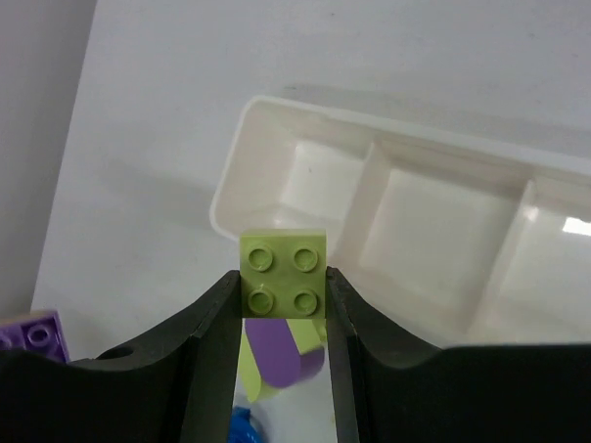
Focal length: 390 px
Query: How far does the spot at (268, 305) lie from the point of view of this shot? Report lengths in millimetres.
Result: 136 millimeters.
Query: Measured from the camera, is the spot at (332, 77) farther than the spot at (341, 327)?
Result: Yep.
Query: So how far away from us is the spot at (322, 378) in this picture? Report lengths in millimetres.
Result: 274 millimeters.
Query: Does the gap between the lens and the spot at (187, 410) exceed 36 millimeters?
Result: Yep.
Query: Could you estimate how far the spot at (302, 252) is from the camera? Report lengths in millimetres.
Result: 137 millimeters.
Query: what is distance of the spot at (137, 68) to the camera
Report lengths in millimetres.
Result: 463 millimeters.
